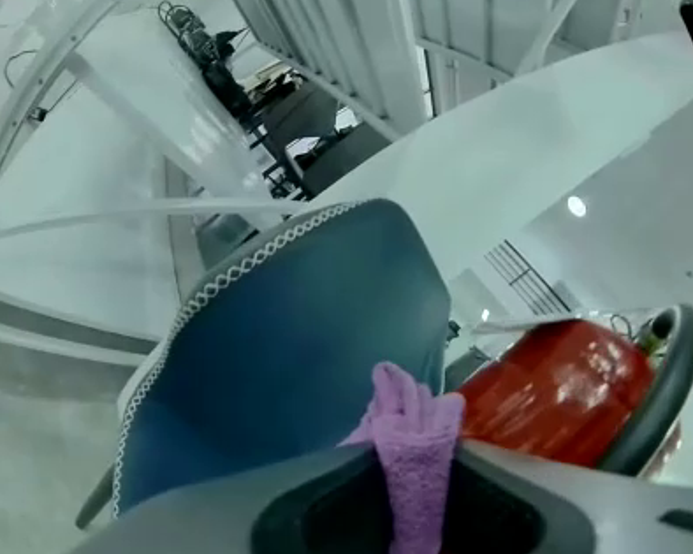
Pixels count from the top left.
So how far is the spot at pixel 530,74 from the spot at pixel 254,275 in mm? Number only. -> 679
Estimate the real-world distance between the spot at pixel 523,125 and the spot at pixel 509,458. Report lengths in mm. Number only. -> 549
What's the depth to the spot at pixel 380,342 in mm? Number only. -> 352
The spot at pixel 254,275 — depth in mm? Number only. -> 213
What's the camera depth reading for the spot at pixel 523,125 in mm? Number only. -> 393
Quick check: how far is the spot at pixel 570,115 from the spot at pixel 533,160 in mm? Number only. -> 166
